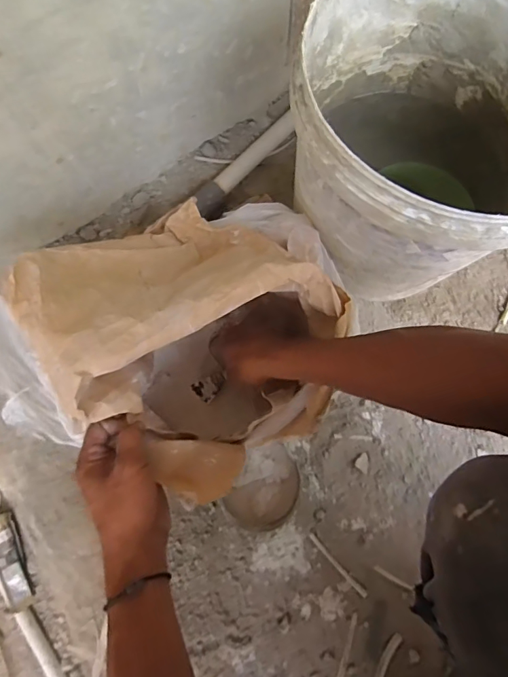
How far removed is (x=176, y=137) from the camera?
2.176 ft

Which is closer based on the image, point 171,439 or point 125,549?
point 125,549

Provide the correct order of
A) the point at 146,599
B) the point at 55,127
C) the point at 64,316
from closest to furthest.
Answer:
the point at 146,599 < the point at 64,316 < the point at 55,127

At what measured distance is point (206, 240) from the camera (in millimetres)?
594

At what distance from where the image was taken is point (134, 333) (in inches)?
17.37

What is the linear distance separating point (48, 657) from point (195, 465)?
1.206ft

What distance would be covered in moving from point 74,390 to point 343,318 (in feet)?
0.935

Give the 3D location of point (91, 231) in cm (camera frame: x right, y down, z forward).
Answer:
(-26.4, -17.9, 72.1)

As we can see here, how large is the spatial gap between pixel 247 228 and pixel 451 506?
0.384 m

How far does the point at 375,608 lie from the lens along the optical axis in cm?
63.2

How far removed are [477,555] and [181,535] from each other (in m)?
0.451

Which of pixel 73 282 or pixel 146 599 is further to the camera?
pixel 73 282

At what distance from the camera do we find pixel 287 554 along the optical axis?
65.3cm

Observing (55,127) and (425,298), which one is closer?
(55,127)

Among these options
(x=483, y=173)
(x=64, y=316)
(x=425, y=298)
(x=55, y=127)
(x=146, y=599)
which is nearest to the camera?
(x=146, y=599)

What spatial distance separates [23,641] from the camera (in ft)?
2.199

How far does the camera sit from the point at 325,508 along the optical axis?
2.157 feet

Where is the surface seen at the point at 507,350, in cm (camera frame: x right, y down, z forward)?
(19.1, 0.6, 34.1)

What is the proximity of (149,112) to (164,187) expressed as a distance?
17.0 cm

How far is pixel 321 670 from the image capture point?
634mm

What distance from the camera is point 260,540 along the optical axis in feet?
2.149

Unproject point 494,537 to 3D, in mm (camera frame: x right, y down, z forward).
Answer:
(138, 110, 280)

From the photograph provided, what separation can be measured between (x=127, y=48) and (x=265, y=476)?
54.9cm
